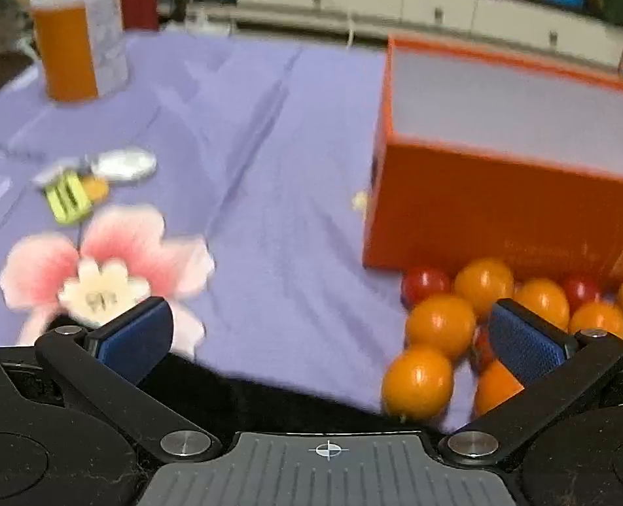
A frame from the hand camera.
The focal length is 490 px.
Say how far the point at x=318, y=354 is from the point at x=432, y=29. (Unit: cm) 145.9
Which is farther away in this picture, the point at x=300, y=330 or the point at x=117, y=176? point at x=117, y=176
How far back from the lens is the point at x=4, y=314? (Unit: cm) 28.4
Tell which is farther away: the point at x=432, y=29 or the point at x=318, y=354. point at x=432, y=29
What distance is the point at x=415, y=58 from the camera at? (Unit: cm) 38.9
